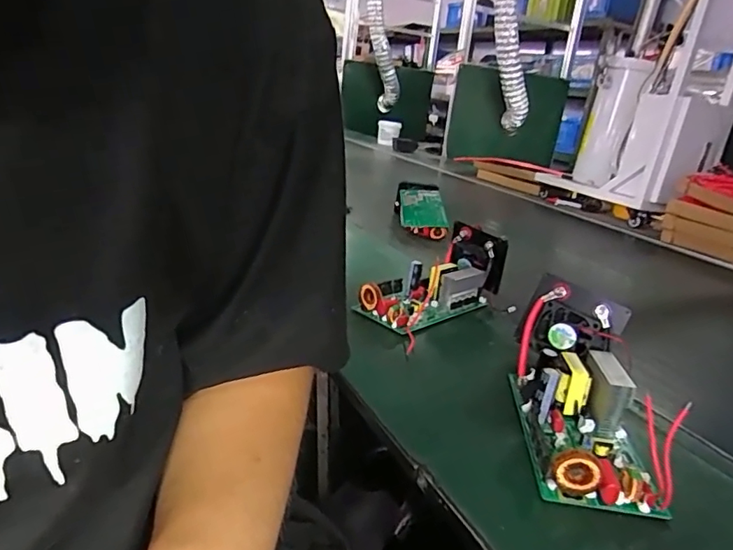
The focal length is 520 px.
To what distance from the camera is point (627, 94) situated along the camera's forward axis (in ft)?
5.454

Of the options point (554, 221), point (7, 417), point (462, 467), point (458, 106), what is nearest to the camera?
point (7, 417)

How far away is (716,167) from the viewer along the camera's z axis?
4.510ft

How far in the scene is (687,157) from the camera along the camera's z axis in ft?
4.779

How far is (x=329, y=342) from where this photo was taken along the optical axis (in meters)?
0.322

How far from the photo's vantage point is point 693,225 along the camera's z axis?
128.6 centimetres

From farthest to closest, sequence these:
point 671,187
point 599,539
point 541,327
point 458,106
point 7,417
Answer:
point 458,106, point 671,187, point 541,327, point 599,539, point 7,417

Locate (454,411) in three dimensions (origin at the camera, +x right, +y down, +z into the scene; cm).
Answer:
(8.5, 13.2, 50.1)

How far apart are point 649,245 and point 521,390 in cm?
109.6

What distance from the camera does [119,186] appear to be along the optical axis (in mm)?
168

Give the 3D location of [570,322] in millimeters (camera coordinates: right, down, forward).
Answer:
(222, 52, 566)

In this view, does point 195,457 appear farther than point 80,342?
Yes

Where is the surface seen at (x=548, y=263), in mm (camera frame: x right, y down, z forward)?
(602, -38, 1721)

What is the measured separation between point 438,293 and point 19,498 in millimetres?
588

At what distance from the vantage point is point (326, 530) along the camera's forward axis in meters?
0.383

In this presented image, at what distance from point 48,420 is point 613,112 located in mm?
1885

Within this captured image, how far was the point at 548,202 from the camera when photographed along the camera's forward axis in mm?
1810

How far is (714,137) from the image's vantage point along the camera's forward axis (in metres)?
1.516

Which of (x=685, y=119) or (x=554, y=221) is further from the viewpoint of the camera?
(x=554, y=221)

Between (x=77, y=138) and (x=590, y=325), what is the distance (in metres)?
0.525

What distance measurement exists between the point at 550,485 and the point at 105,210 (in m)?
0.371

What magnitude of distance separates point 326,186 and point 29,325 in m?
0.155

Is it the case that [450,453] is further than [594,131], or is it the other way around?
[594,131]
